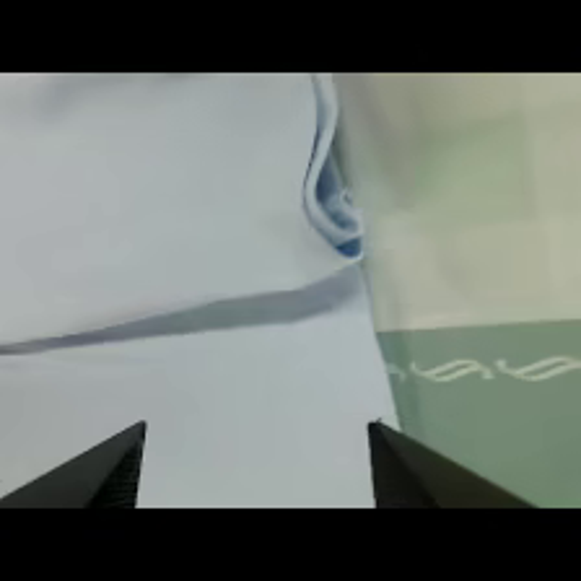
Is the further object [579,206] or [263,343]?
[263,343]

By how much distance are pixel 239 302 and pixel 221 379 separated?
0.157 ft

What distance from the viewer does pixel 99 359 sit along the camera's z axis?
372 millimetres

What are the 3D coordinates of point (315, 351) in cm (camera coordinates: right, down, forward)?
(3.1, 1.4, 29.2)

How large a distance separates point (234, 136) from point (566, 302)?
0.530 ft

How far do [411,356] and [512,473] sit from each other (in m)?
0.07

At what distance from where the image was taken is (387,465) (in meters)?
0.18

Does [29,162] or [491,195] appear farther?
[29,162]

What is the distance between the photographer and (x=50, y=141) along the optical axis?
339 millimetres

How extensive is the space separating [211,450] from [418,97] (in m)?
0.22

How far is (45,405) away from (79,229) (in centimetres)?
13.5

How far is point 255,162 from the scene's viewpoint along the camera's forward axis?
11.05 inches

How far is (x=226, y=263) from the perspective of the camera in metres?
0.30

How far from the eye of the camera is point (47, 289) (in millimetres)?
377

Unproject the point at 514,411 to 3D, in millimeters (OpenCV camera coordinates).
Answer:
(111, 37, 251)

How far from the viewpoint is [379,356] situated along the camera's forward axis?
0.28 metres

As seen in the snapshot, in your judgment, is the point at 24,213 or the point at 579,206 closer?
the point at 579,206

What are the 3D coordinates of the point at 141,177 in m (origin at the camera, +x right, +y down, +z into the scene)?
(-0.059, -0.077, 0.316)

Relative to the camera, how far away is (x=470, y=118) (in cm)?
23.0

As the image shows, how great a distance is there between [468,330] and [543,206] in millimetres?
58

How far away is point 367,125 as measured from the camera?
251mm
